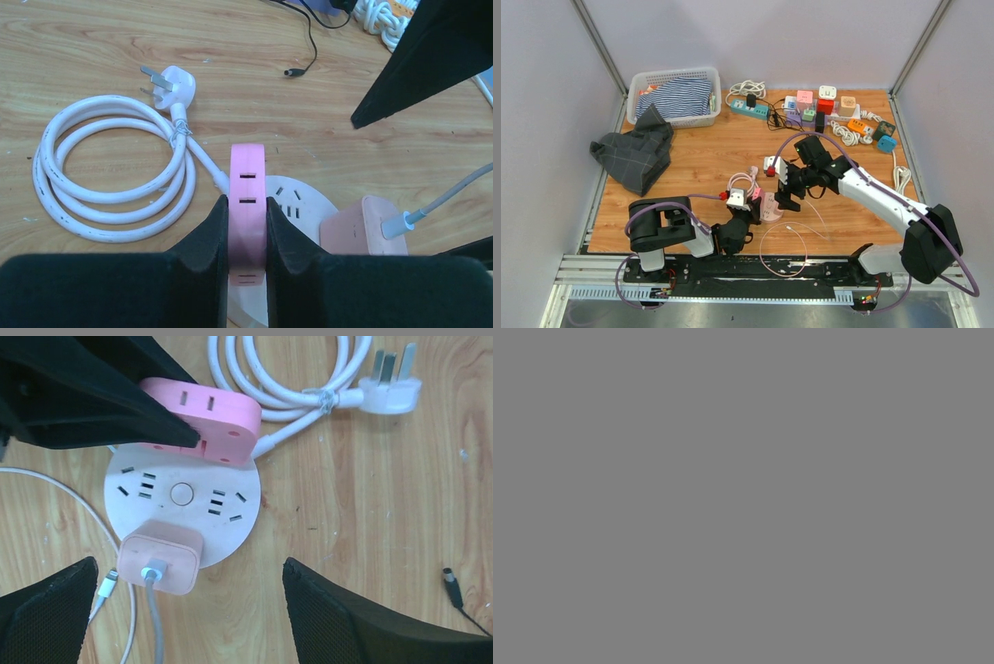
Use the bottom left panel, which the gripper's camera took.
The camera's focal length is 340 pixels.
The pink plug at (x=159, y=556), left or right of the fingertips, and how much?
left by 1.6 cm
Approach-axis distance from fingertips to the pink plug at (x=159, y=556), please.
roughly 1.6 cm
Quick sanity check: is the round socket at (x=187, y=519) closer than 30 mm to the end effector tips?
no
